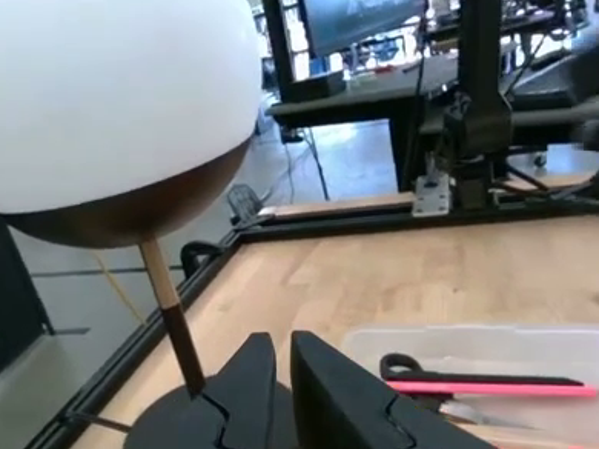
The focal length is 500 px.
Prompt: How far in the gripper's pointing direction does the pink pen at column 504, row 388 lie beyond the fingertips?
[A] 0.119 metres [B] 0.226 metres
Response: B

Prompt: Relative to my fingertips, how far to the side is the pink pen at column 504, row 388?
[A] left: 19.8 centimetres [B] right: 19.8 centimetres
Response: B

